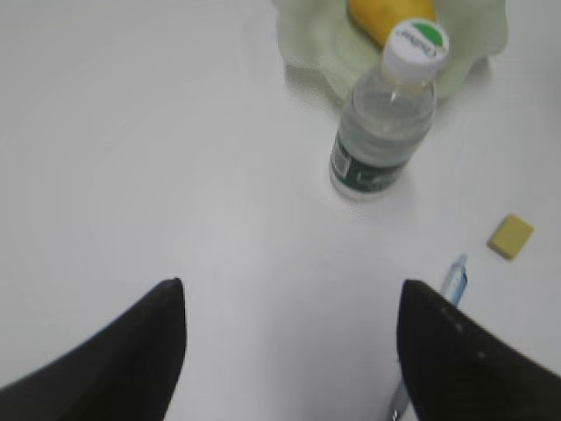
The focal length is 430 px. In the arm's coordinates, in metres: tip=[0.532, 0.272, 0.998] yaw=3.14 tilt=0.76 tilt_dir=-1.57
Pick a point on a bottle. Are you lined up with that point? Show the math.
Bottle: pixel (381, 132)
Where the gripper would land if it went straight down: (284, 349)
Error right in the picture ≈ 0.060 m
Error up in the picture ≈ 0.123 m
Picture right, in the arm's axes = (cos(yaw), sin(yaw)) = (cos(3.14), sin(3.14)) = (-1.000, 0.002)
Picture up, in the arm's axes = (-sin(yaw), cos(yaw)) = (-0.002, -1.000)
Move = error right × picture right + error up × picture up = 0.060 × (-1.000, 0.002) + 0.123 × (-0.002, -1.000) = (-0.060, -0.123) m
New position = tip + move = (0.532, 0.272) + (-0.060, -0.123) = (0.472, 0.149) m
Length of the move = √((-0.060)² + (-0.123)²) = 0.137 m
Lined up (within 0.02 m)? 0.137 ≥ 0.02, so no
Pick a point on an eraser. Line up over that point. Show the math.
Eraser: pixel (511, 237)
Where the gripper would land if it went straight down: (284, 349)
Error right in the picture ≈ 0.181 m
Error up in the picture ≈ 0.086 m
Picture right, in the arm's axes = (cos(yaw), sin(yaw)) = (cos(3.14), sin(3.14)) = (-1.000, 0.002)
Picture up, in the arm's axes = (-sin(yaw), cos(yaw)) = (-0.002, -1.000)
Move = error right × picture right + error up × picture up = 0.181 × (-1.000, 0.002) + 0.086 × (-0.002, -1.000) = (-0.181, -0.086) m
New position = tip + move = (0.532, 0.272) + (-0.181, -0.086) = (0.351, 0.186) m
Length of the move = √((-0.181)² + (-0.086)²) = 0.200 m
Lined up already (within 0.02 m)? 0.200 ≥ 0.02, so no
